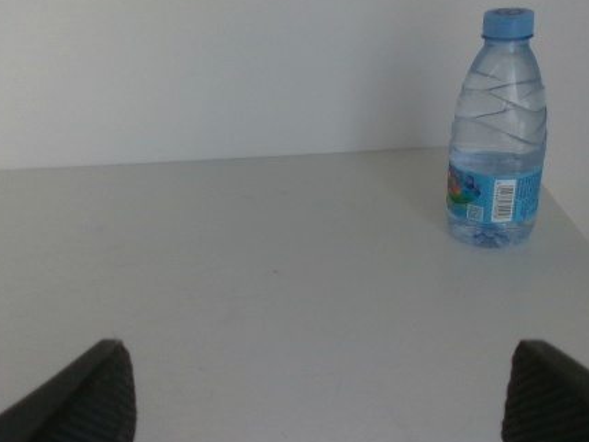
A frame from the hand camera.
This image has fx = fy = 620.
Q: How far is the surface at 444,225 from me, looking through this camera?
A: Maybe 50.8cm.
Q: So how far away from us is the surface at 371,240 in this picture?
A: Its depth is about 49.2cm.
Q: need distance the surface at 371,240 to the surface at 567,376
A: 39.4cm
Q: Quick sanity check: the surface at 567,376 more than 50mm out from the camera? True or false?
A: True
